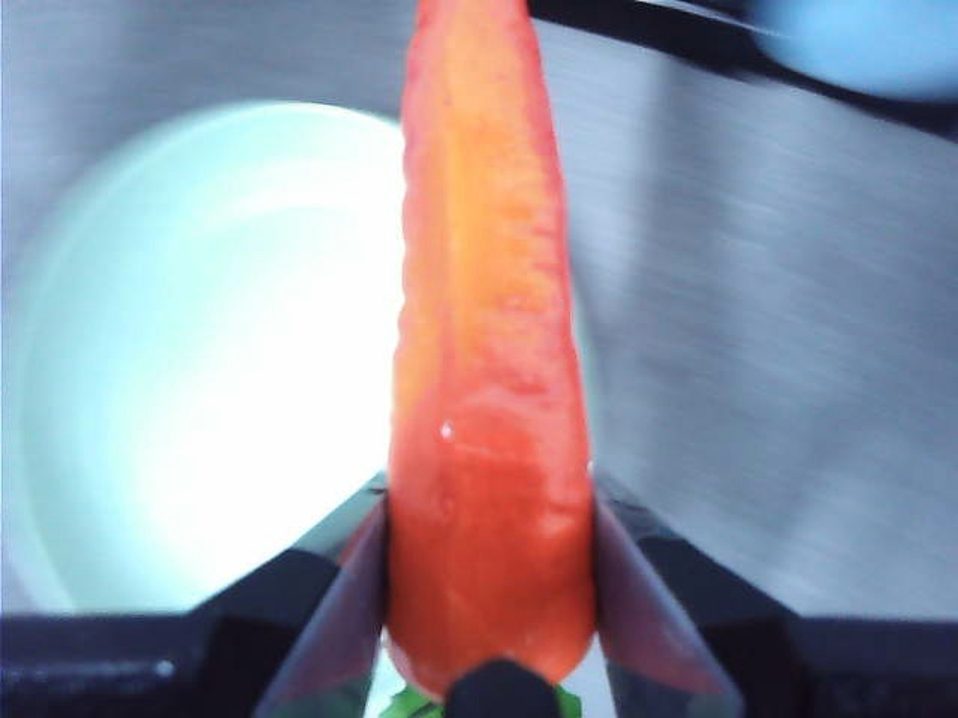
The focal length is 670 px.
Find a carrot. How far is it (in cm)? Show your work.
Position in the image: (488, 376)
Edge pixels: (395, 360), (576, 357)
Size in pixels = √((576 − 395)² + (360 − 357)²) = 181 px
Real size ≈ 3.1 cm
Distance = focal length × real size ÷ size in pixels = 670 × 3.1 ÷ 181 = 11.5 cm
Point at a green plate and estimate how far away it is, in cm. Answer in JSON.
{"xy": [195, 344], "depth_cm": 24.6}
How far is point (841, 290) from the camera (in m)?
0.213
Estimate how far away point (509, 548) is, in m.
0.099
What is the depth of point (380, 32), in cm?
25.1
